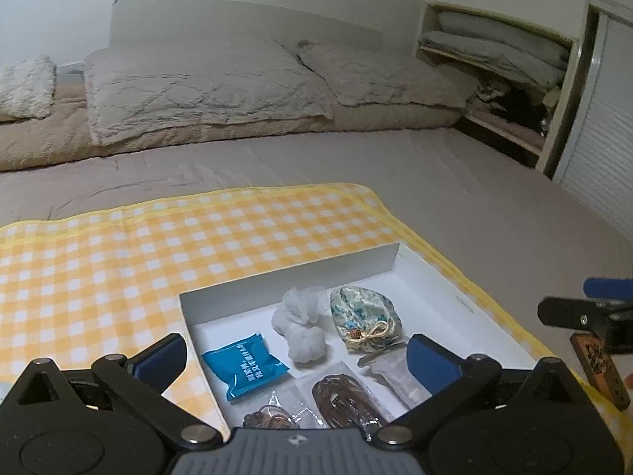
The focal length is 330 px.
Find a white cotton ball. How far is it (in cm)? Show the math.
Position in the image: (306, 343)
Endpoints: (287, 343), (325, 343)
Apparent size = 325 - 287 = 38 px
Physical size ≈ 3.8 cm
Depth = focal length × physical size / apparent size = 330 × 3.8 / 38 = 33.0 cm
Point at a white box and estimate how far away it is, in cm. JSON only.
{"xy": [221, 314], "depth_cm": 36.1}
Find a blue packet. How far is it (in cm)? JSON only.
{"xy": [244, 365], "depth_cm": 29.9}
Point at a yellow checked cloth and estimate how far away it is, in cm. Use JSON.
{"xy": [74, 290], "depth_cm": 35.5}
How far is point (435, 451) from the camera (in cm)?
5.2
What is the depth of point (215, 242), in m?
0.478
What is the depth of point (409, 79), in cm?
113.5
